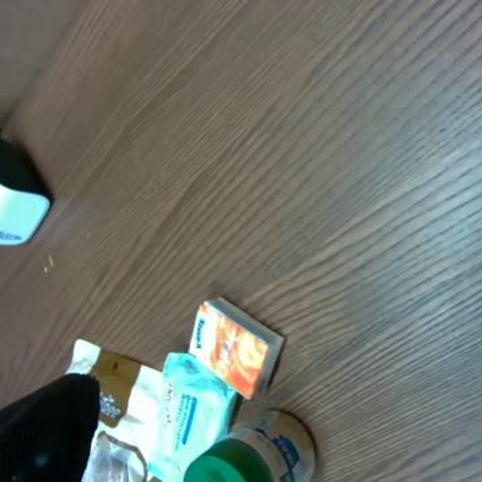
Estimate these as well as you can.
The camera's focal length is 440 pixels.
The gripper tips — how far from the green-lidded jar located at (265,453)?
A: 45.7 cm
B: 24.6 cm
Answer: B: 24.6 cm
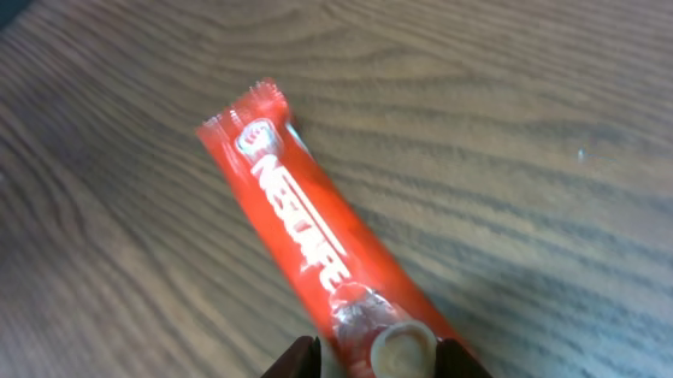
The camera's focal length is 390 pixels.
The gripper tips — how far from the packet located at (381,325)?
Answer: 0.9 cm.
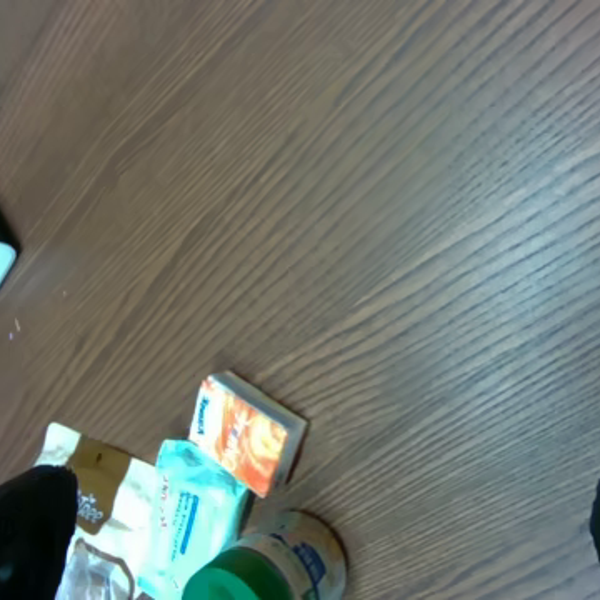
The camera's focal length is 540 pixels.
The gripper tips — how far from the jar?
A: 14.5 cm
B: 8.6 cm
C: 5.1 cm
D: 24.6 cm
Answer: D: 24.6 cm
